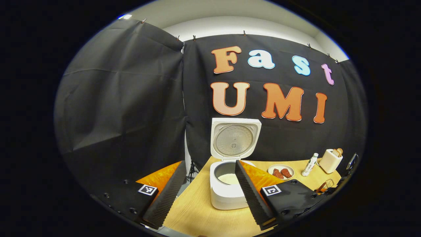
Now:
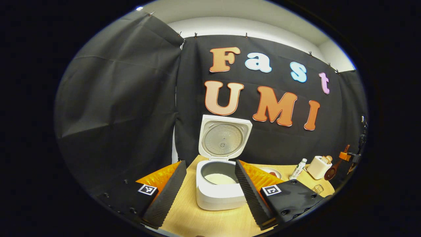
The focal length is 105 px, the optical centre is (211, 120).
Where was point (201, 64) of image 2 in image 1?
[205, 67]
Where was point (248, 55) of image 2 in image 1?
[250, 53]
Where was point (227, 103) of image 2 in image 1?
[235, 103]
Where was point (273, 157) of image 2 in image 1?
[285, 153]
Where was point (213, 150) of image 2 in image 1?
[225, 152]
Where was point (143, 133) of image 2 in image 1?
[156, 139]
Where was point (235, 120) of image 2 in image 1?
[244, 121]
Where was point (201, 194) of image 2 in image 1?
[214, 194]
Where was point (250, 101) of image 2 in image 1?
[257, 99]
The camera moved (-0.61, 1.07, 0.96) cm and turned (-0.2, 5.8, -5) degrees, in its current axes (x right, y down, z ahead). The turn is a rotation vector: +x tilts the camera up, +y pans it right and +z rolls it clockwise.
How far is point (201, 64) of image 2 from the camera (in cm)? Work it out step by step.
In image 1: (205, 67)
Lens distortion: too large to triangulate
Estimated depth ≈ 85.1 cm
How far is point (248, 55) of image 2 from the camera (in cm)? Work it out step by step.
In image 1: (250, 53)
Lens distortion: too large to triangulate
Estimated depth ≈ 71.3 cm
